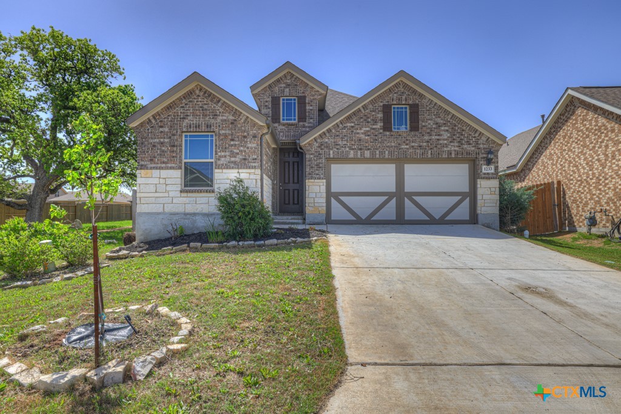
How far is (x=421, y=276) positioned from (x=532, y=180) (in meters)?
14.5

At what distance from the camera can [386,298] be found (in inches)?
188

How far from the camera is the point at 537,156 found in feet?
53.0

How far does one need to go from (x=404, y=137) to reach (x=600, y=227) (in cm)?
840

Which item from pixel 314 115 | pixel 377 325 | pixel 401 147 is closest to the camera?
pixel 377 325

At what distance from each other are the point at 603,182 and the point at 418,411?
14457mm

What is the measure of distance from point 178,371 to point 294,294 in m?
2.06

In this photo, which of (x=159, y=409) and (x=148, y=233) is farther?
(x=148, y=233)

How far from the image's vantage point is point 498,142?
457 inches

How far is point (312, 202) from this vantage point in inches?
467

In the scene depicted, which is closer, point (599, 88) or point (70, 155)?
point (70, 155)

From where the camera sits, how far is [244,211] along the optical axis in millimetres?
8703

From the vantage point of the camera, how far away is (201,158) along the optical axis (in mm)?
9914

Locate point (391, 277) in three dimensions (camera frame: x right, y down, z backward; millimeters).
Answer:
(1478, 1296, -5762)

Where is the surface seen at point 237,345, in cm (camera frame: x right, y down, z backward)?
(-75, 143, -324)

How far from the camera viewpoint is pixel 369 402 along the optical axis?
2.57 m

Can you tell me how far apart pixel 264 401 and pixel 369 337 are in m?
1.52

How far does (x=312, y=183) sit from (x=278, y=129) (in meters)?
3.69

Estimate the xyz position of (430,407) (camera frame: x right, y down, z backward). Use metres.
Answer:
(0.96, 1.60, -2.51)

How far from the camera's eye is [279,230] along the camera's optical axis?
377 inches

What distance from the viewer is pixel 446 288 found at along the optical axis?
523cm

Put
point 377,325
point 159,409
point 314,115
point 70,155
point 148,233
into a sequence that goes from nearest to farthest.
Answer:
point 159,409 < point 70,155 < point 377,325 < point 148,233 < point 314,115

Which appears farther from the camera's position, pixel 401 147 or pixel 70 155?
pixel 401 147
